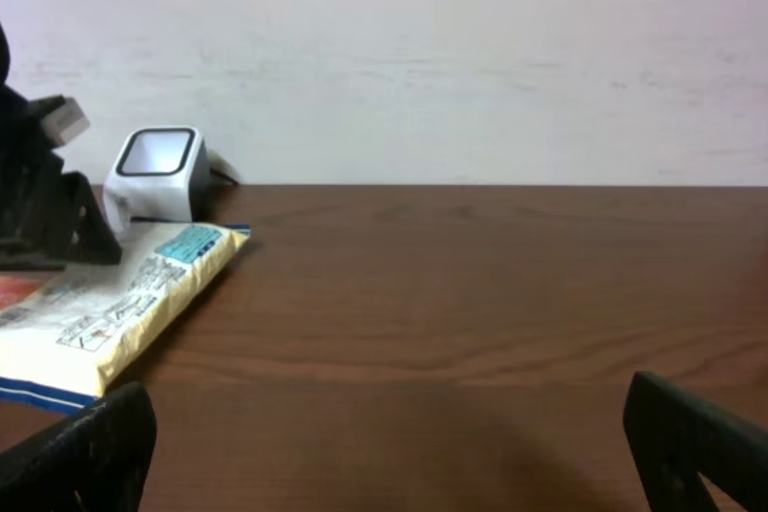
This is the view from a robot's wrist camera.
> With x growing to the right, is centre_x minus the long white snack bag at column 41, row 356's x less than zero?
no
> Suppose the image were accidentally flipped left-to-right. On which side of centre would the long white snack bag at column 41, row 356 then be, right or left?
right
